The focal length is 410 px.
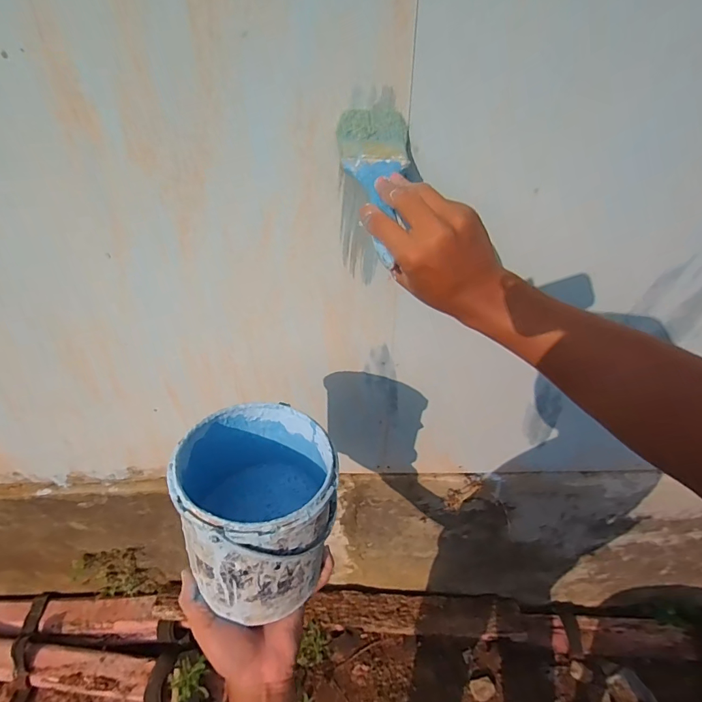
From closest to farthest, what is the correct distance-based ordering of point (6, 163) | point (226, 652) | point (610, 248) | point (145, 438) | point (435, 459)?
point (226, 652), point (6, 163), point (610, 248), point (145, 438), point (435, 459)

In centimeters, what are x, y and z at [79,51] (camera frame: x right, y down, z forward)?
(-26.7, -29.3, 38.1)

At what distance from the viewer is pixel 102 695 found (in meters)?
1.107

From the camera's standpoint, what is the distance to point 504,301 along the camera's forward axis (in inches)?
14.42

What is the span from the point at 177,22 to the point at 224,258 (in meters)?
0.246

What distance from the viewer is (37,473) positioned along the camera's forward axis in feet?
2.770

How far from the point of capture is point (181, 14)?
0.365 meters

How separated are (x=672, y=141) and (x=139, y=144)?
0.591m

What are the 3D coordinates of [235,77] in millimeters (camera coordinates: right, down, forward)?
(-119, -276, 404)

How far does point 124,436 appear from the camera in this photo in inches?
30.46

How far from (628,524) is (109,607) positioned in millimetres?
1474

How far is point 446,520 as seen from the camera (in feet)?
3.247

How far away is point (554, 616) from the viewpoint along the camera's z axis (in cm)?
128.1

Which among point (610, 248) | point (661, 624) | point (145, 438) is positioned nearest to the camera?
point (610, 248)

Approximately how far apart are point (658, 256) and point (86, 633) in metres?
1.705

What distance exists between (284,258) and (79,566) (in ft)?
3.609

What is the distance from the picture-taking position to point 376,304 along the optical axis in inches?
23.13

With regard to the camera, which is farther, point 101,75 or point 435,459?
point 435,459

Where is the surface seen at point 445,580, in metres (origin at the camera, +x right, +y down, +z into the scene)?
(0.286, 0.710, 1.292)

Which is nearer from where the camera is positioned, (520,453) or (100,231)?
(100,231)

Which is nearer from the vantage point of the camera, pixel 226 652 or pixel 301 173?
pixel 226 652

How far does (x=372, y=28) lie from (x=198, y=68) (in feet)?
0.570

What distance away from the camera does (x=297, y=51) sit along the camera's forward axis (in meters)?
0.393
